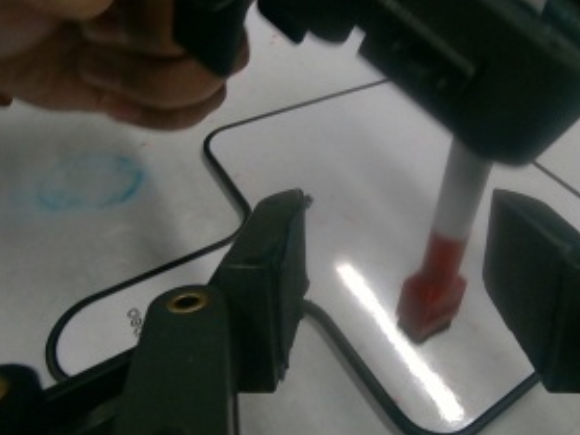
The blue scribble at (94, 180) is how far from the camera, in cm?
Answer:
Roughly 22.9 centimetres.
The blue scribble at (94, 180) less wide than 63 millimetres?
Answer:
yes
